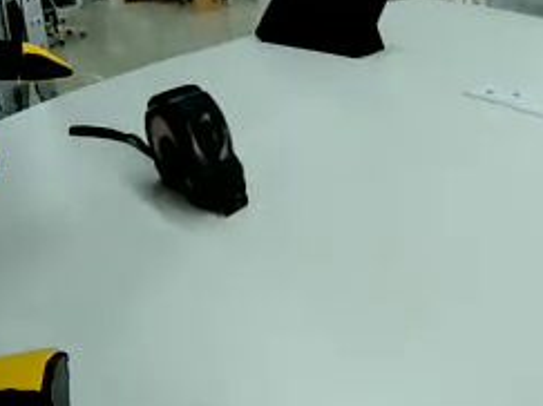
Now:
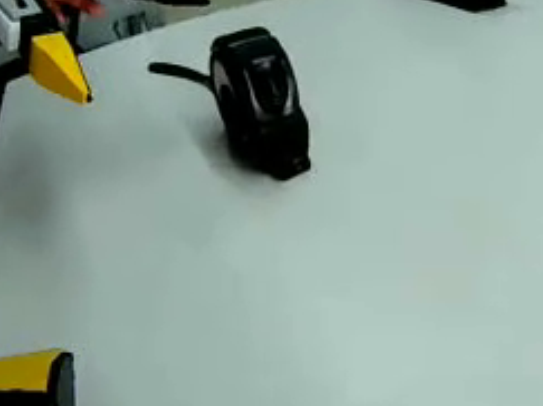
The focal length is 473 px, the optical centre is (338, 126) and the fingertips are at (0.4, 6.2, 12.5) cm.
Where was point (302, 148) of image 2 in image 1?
[240, 187]
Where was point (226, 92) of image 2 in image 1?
[167, 143]
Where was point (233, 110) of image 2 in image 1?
[175, 158]
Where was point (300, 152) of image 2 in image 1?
[239, 190]
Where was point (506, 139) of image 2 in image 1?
[412, 161]
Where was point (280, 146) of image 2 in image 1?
[221, 186]
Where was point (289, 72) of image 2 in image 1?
[223, 122]
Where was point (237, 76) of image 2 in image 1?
[180, 128]
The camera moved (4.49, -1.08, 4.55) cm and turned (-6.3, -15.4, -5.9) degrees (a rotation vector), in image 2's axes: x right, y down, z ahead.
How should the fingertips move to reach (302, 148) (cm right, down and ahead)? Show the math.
Same point in image 1: (240, 187)
Lens distortion: small
Without the rotation = (240, 187) rotated by (6.3, 15.4, 5.9) degrees = (366, 130)
Shift in x = 366 - 302 = 64 px
Pixels from centre = 366 - 338 = 28 px
Depth = (focal length · move right - pixels from centre · move ahead) / shift = (473 · 4.49 - 28 · 4.55) / 64 = (2123.77 - 127.4) / 64 = 1996.37 / 64 = 31.2 cm
Right of the camera = (x - centre x) · depth / focal length = (302 - 338) · 31.2 / 473 = -2.4 cm
Down from the camera = (y - centre y) · depth / focal length = (148 - 126) · 31.2 / 473 = 1.5 cm
Offset = (right, down, depth) - fingertips = (-2.4, 1.5, 31.2) - (0.4, 6.2, 12.5) = (-2.8, -4.7, 18.7) cm
Would closing now pinch that exact spot? no
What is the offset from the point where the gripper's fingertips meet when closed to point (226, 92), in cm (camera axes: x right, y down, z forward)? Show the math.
Same point in image 1: (167, 143)
Lens distortion: too large to triangulate
Depth by eye ≈ 33.8 cm
Right of the camera = (x - centre x) · depth / focal length = (226 - 338) · 33.8 / 473 = -8.0 cm
Down from the camera = (y - centre y) · depth / focal length = (92 - 126) · 33.8 / 473 = -2.4 cm
Offset = (right, down, depth) - fingertips = (-8.0, -2.4, 33.8) - (0.4, 6.2, 12.5) = (-8.4, -8.6, 21.3) cm
Would closing now pinch that exact spot? no
